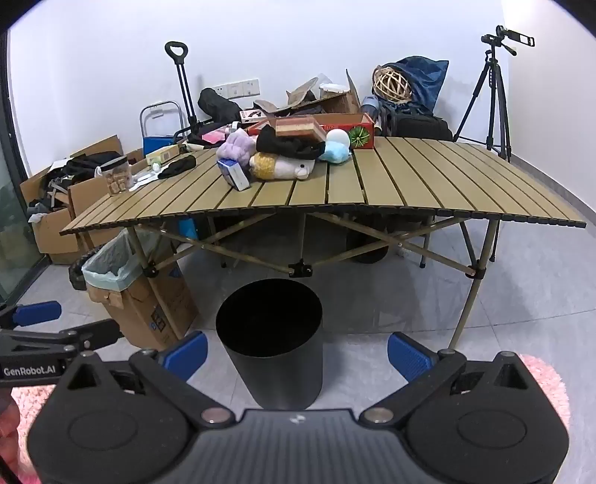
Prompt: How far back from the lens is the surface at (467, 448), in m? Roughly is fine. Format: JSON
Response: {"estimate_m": 0.04}

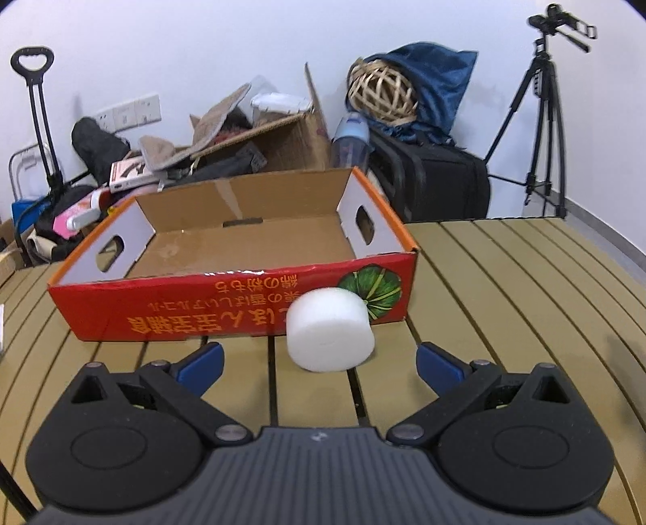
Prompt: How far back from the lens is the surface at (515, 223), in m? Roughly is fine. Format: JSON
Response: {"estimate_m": 0.42}

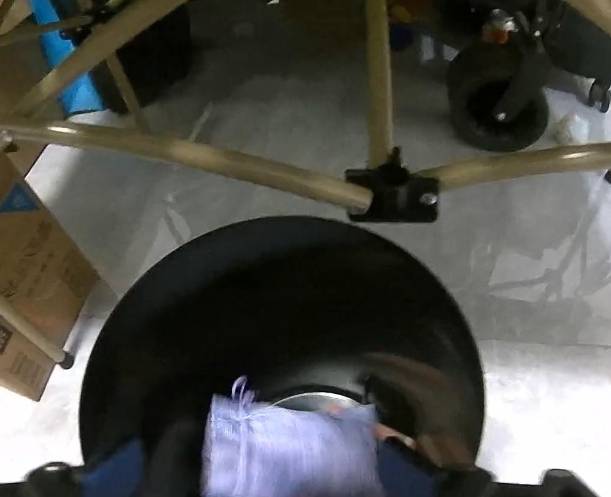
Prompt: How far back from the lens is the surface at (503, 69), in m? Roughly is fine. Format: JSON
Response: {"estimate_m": 0.58}

